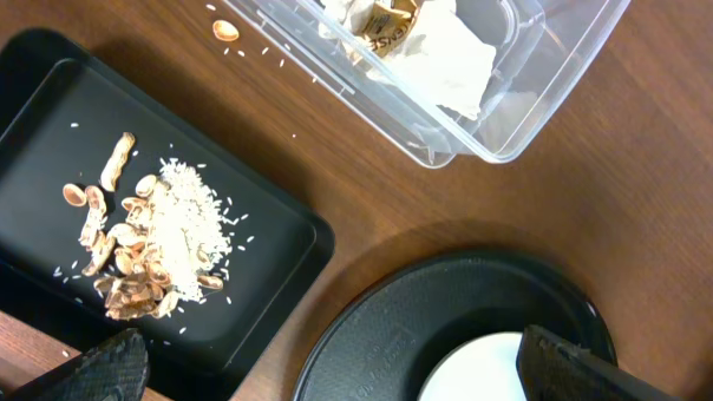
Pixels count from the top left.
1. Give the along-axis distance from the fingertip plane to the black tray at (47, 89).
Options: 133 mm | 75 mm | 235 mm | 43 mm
235 mm
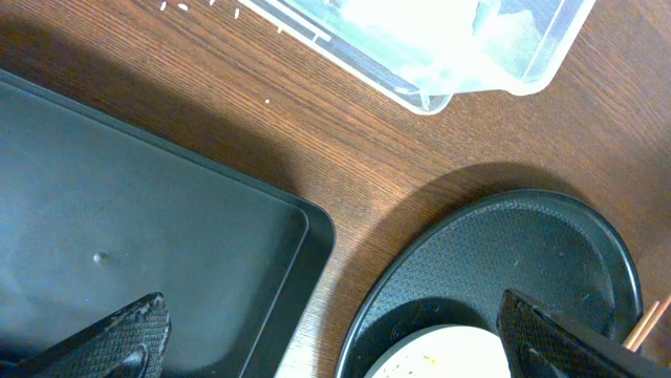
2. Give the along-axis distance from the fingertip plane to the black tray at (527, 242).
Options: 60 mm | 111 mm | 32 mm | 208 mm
208 mm
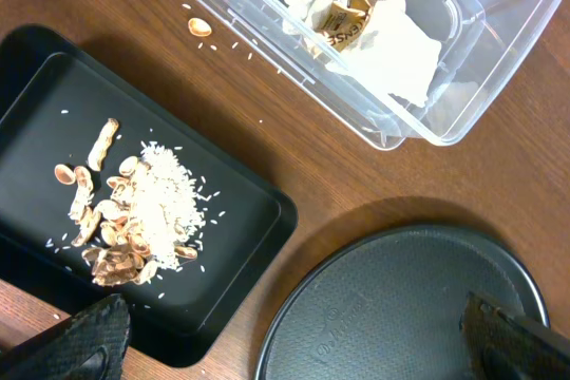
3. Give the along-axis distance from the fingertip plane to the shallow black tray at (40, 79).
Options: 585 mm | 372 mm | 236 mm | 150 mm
236 mm
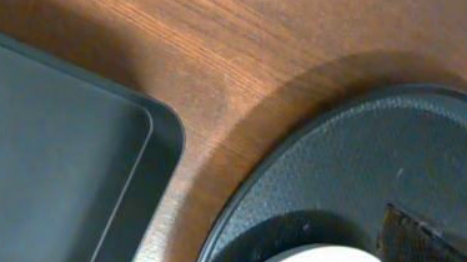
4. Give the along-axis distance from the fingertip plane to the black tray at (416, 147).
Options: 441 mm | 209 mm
209 mm
